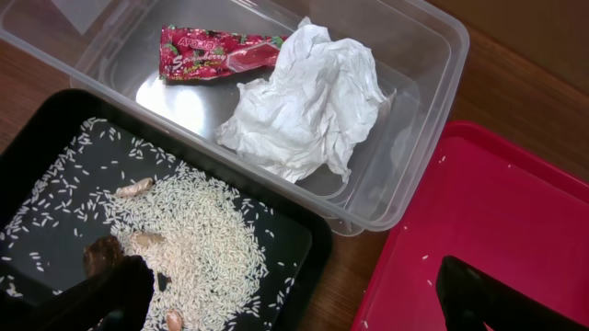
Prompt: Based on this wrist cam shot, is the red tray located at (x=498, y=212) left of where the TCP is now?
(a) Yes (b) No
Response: (b)

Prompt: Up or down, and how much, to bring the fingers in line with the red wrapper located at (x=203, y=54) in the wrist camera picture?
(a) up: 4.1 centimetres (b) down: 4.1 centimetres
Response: (a)

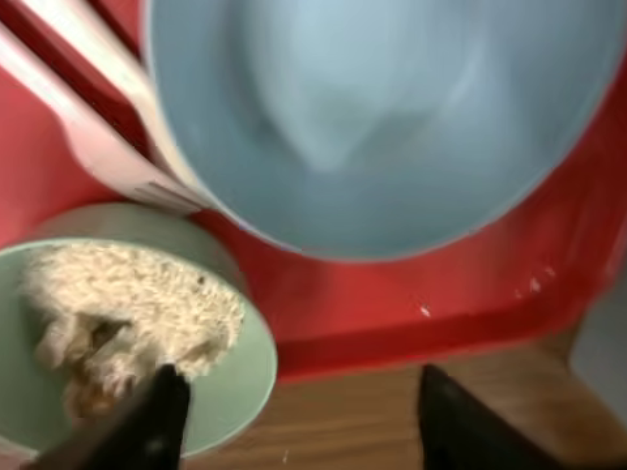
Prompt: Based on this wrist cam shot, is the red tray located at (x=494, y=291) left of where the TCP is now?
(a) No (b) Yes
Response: (a)

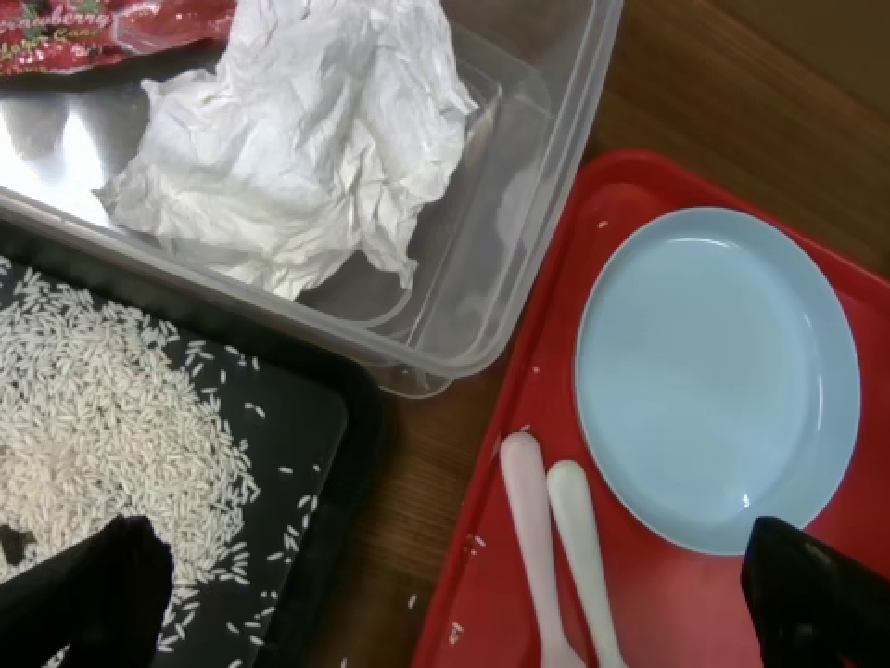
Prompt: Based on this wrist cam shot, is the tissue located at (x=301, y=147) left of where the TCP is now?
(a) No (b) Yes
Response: (b)

